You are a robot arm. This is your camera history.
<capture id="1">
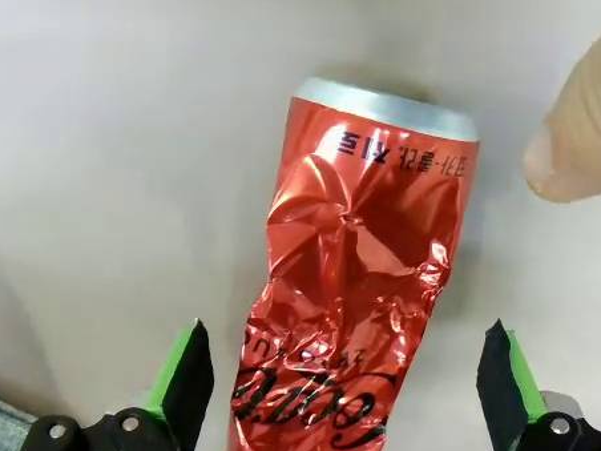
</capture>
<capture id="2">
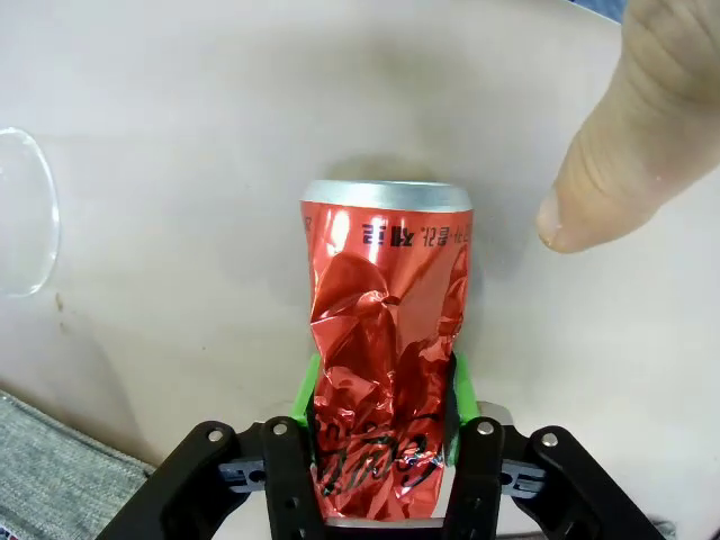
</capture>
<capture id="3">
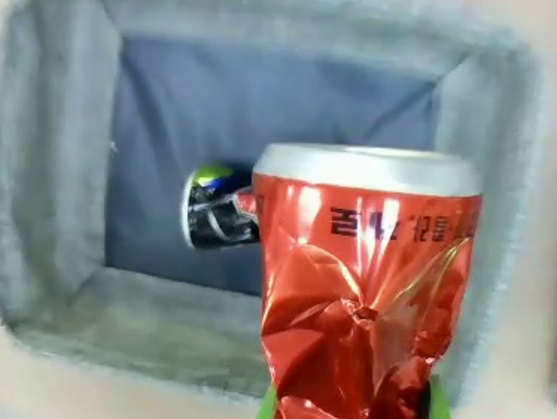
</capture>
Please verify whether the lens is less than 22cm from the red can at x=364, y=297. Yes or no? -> yes
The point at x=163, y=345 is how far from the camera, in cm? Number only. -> 33.1
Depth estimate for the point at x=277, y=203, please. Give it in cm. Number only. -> 11.4
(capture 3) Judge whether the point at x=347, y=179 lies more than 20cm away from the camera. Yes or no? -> no
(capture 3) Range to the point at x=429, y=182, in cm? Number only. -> 10.8
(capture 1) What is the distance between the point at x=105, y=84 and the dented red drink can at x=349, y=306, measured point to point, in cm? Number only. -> 10.9
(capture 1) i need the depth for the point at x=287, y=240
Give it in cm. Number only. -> 12.4
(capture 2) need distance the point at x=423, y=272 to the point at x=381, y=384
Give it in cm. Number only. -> 3.5
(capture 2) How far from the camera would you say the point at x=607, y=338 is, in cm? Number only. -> 15.8
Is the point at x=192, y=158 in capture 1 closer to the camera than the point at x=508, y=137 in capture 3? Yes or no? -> yes
